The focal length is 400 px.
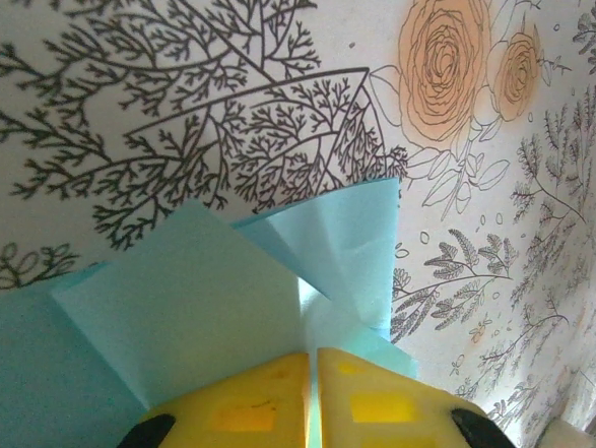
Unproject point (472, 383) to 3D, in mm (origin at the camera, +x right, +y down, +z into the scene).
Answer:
(77, 70, 171)

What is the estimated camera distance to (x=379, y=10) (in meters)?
0.079

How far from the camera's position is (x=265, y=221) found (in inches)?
2.94

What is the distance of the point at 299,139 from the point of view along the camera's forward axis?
0.075 metres

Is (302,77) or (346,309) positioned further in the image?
(346,309)

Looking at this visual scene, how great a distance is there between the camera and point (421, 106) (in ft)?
0.313

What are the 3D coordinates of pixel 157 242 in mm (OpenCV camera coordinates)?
(-22, 3, 62)

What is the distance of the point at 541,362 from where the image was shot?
239 mm

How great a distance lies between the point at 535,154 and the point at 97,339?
6.14 inches

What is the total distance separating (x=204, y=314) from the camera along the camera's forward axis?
2.82 inches

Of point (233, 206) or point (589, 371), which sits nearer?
point (233, 206)

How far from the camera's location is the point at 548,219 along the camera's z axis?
0.177 meters

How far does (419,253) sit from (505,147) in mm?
51

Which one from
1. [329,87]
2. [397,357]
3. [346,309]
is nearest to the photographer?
[329,87]

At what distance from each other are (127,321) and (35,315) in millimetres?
13

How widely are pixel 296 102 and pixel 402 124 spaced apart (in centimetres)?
3.2

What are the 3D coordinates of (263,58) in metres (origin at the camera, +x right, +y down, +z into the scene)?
(-0.006, -0.027, 0.065)

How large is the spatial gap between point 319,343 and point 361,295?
0.053 feet

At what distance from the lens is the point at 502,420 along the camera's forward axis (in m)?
0.219

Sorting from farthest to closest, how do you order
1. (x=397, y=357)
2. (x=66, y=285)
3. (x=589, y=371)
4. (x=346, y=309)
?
1. (x=589, y=371)
2. (x=397, y=357)
3. (x=346, y=309)
4. (x=66, y=285)

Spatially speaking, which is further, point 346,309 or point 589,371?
point 589,371

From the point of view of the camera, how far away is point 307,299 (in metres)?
0.087
